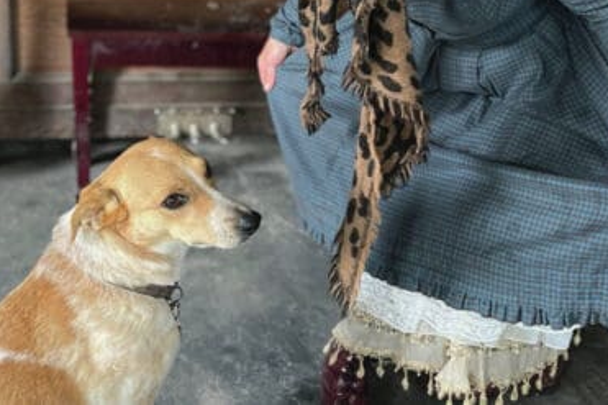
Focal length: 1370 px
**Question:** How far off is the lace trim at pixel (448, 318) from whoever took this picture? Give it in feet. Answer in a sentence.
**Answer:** It's about 7 ft away.

